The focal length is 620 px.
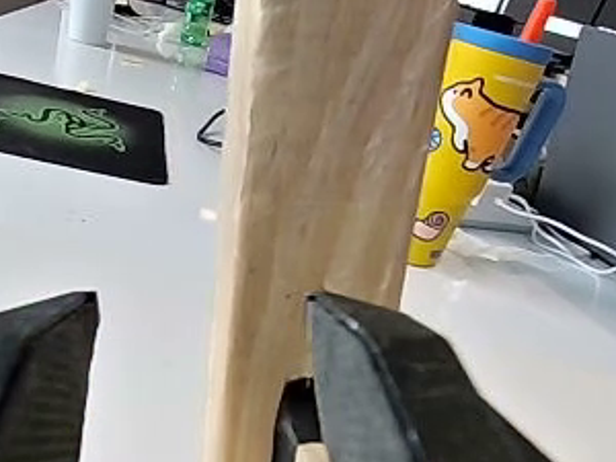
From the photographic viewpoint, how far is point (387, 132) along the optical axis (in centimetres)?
11.7

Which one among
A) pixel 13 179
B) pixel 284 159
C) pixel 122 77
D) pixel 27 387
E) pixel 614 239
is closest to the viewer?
pixel 27 387

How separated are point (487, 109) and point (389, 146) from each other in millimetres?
460

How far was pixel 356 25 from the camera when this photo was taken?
0.112m

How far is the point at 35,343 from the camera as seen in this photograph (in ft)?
0.224

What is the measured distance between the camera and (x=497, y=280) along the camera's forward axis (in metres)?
0.642

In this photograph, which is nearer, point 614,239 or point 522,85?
point 522,85

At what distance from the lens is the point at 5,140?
1.846 feet

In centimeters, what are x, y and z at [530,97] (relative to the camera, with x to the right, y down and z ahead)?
(18.0, -10.9, 56.9)

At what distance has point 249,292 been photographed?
0.372 ft

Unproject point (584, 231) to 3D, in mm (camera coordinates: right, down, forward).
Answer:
(316, 3, 805)

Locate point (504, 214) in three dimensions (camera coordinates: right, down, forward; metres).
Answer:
(0.215, -0.016, 0.754)

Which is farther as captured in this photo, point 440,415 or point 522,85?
point 522,85

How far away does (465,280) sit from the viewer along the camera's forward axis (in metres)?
0.610

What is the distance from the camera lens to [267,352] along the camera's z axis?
11.6cm

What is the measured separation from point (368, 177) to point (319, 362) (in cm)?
4.0

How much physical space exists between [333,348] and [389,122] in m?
0.049

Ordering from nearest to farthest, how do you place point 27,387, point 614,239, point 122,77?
1. point 27,387
2. point 614,239
3. point 122,77

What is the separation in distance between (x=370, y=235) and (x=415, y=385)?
0.168 ft

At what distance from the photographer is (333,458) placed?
8.5 centimetres

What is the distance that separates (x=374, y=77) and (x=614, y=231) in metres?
0.725

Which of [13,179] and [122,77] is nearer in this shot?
[13,179]
